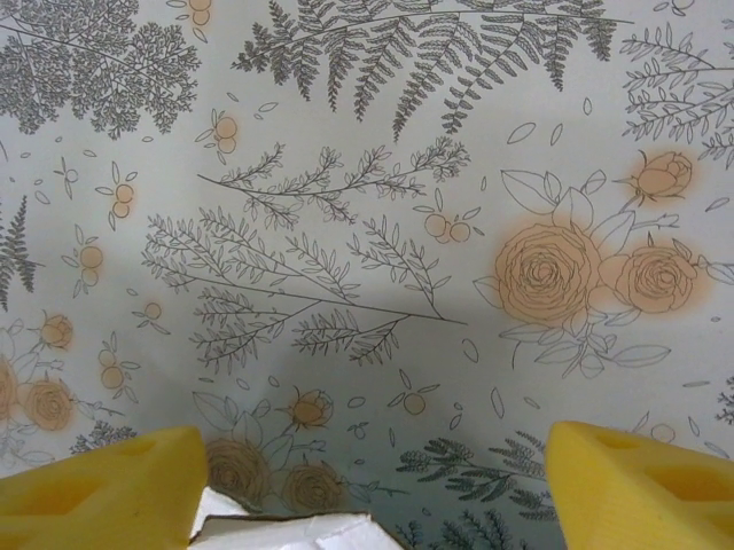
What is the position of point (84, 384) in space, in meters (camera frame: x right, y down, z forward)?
(-0.147, 0.056, 0.227)

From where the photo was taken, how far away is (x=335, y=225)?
19.7 centimetres

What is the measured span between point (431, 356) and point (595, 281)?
0.239 feet

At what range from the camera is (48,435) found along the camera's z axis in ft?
0.766

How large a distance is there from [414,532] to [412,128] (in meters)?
0.176

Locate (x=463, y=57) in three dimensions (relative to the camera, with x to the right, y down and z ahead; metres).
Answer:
(0.038, -0.089, 0.182)

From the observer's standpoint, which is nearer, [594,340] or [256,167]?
[594,340]

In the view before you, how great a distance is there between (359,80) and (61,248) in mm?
171

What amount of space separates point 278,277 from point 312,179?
47 mm

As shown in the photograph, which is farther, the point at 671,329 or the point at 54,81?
the point at 54,81

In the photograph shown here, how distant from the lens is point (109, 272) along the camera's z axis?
221 millimetres

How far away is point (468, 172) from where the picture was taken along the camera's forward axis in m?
0.185

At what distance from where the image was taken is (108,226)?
0.219 meters

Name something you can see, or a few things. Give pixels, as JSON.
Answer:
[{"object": "box", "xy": [287, 533]}]

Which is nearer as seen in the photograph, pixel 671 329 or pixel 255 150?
pixel 671 329

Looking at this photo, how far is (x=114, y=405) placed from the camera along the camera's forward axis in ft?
0.736

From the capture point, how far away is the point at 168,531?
7.7 centimetres

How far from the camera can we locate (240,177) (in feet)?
0.670
